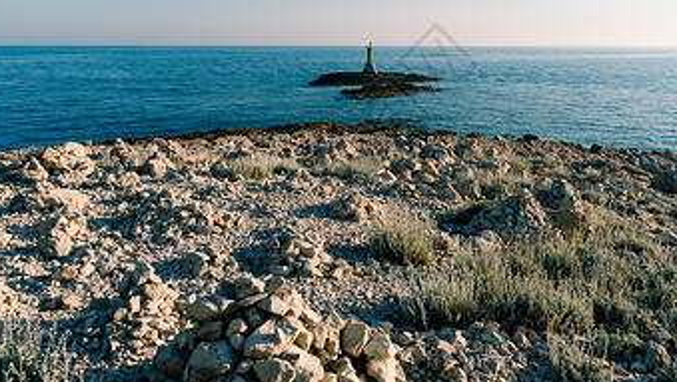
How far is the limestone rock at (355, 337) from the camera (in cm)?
348.4
